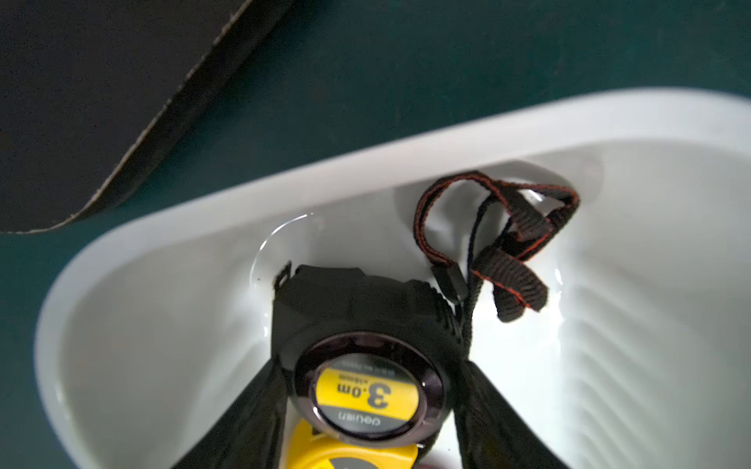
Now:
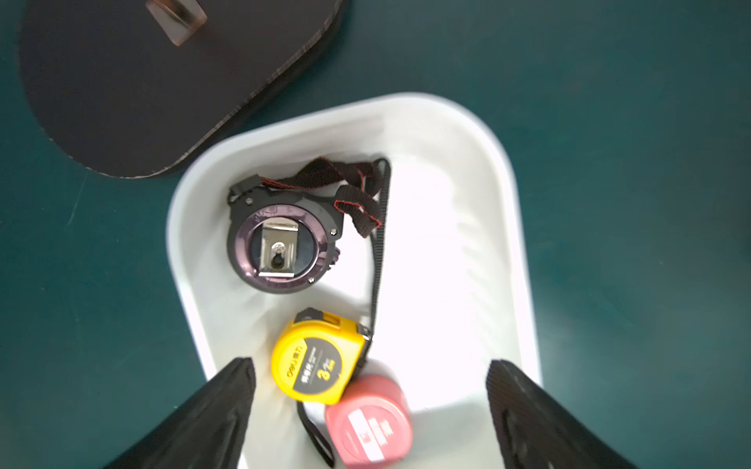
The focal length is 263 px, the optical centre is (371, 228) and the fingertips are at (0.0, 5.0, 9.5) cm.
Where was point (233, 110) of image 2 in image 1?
[162, 107]
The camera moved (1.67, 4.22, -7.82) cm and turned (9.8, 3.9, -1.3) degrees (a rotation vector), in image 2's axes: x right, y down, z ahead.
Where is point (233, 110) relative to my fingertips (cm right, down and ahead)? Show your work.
In image 1: (162, 107)
Lens distortion: small
Corrected for the turn = (162, 107) rotated by (-9.8, -3.9, 1.3) degrees = (148, 148)
Parallax in x = 148 − 233 = -85 px
Pixels from centre = 148 − 371 = -223 px
Depth = (focal length × move right − pixels from centre × move ahead) ÷ parallax = (263 × 1.67 − (-223) × (-7.82)) ÷ (-85) = (439.21 − 1743.86) ÷ (-85) = -1304.65 ÷ (-85) = 15.3 cm
Right of the camera ≈ -8.1 cm
Down from the camera ≈ -6.4 cm
Offset = (right, down, depth) − fingertips = (-8.1, -6.4, 15.3) − (0.0, 5.0, 9.5) = (-8.1, -11.4, 5.8) cm
Between the fingers? no
